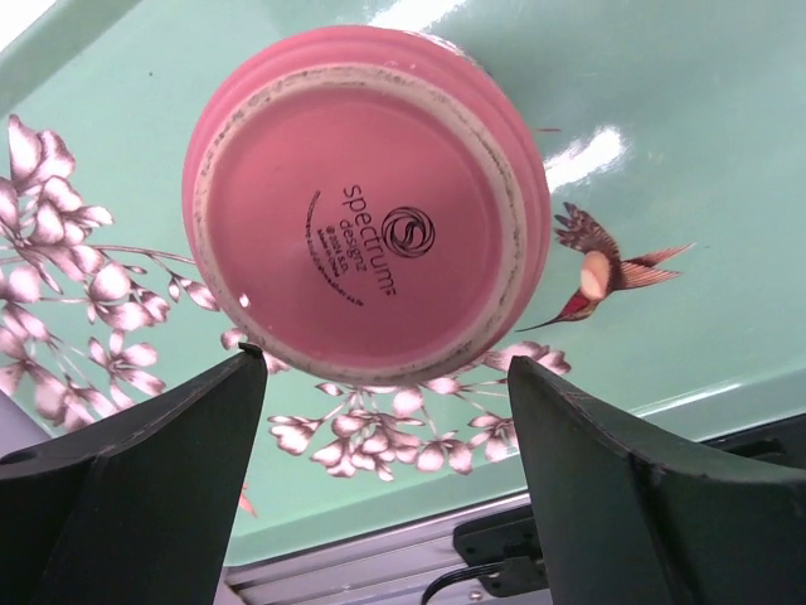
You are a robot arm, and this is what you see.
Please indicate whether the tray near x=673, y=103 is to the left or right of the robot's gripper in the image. right
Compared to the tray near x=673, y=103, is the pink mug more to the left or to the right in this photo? left
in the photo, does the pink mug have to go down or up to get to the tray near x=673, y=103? up
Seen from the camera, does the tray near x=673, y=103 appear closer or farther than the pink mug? farther
